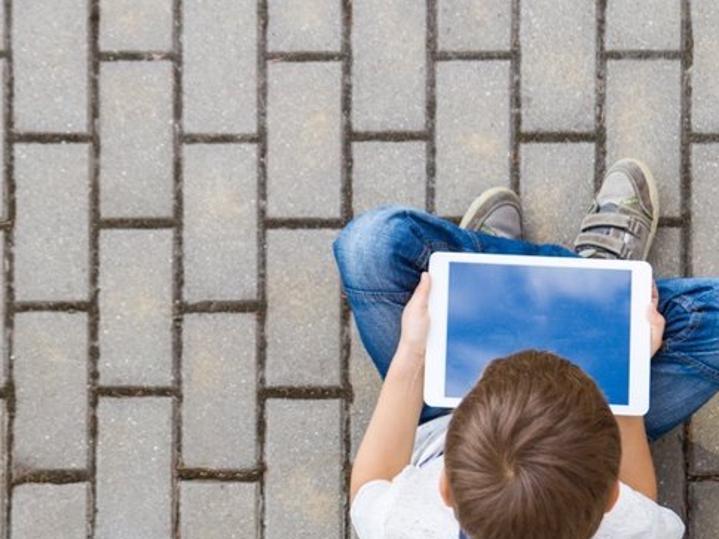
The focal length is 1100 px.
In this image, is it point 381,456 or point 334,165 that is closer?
point 381,456

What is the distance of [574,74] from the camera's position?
320cm

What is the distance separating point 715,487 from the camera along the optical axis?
3194mm

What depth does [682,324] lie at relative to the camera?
278 cm

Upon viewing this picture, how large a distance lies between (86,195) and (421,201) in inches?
38.2

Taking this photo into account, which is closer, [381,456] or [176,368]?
[381,456]

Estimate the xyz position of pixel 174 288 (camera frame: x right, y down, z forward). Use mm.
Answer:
(-536, 56, 3163)

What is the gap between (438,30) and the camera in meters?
3.19

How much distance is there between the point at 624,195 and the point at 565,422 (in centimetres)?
126

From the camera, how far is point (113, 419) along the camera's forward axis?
3152 mm

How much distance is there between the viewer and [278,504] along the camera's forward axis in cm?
317

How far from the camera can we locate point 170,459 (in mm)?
3157

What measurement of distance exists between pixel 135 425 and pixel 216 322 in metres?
0.37

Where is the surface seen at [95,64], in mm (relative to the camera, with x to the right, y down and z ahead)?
(-766, -596, 3172)

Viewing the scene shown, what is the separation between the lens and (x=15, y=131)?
316cm

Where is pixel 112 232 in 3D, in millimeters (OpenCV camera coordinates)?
(-717, -108, 3163)

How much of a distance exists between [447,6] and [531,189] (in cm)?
58

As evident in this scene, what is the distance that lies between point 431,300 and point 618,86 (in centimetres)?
100

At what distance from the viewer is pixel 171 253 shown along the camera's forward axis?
10.4 feet

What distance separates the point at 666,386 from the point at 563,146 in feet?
2.60
